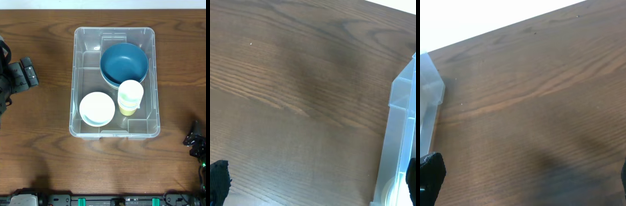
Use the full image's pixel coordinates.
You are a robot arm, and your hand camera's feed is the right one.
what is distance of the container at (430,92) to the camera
14.6 in
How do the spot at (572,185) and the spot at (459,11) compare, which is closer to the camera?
The spot at (572,185)
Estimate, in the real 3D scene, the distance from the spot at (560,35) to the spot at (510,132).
11.4 in
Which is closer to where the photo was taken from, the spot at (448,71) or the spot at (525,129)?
The spot at (525,129)
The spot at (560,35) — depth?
17.9 in
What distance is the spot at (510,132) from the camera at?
11.4 in
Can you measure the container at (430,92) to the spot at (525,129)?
8.4 in
